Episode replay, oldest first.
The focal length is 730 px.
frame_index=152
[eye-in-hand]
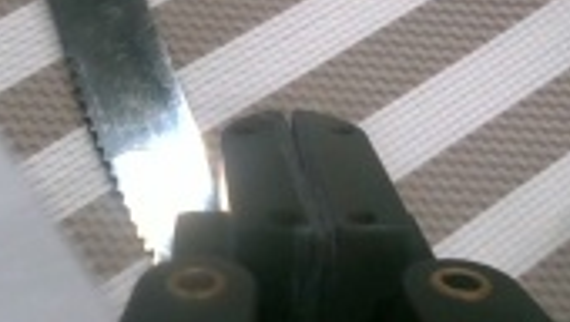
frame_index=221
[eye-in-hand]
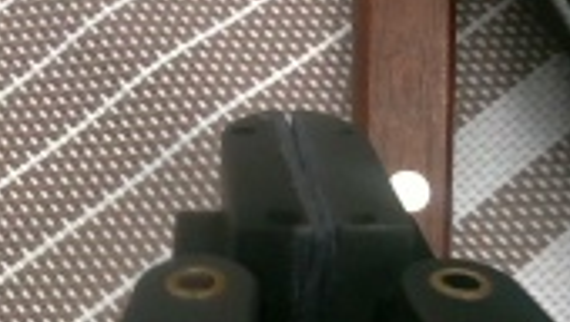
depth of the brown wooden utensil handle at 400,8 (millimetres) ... 117
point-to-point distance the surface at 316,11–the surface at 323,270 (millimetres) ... 57
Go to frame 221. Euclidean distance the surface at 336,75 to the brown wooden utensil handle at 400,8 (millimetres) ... 14
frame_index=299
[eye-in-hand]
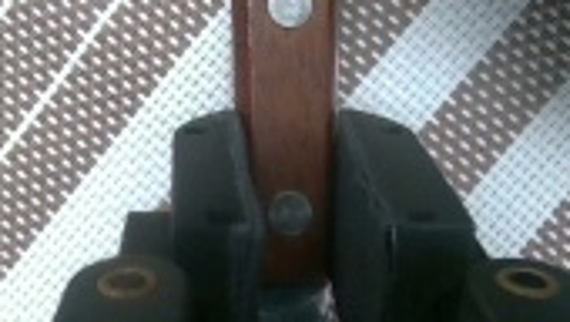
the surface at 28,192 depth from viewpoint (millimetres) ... 107
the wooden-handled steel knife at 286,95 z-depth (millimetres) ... 96
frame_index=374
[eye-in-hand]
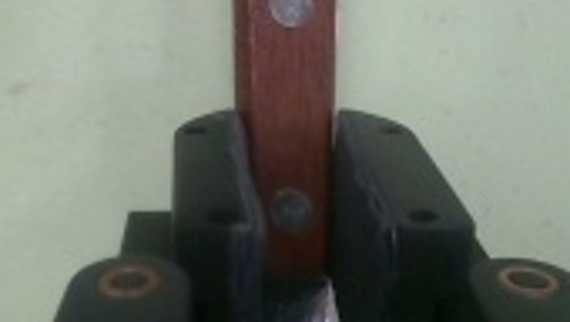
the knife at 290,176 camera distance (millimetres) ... 102
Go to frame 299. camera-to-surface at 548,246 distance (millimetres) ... 108
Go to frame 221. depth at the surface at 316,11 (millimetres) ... 124
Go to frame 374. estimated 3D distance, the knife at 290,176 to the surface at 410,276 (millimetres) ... 27
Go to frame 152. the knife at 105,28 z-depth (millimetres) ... 116
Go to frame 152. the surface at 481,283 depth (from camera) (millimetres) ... 77
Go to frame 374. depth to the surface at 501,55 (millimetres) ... 138
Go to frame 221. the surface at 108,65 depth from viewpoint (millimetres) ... 117
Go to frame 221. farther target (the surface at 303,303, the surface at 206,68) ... surface at 206,68
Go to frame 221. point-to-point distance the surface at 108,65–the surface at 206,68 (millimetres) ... 16
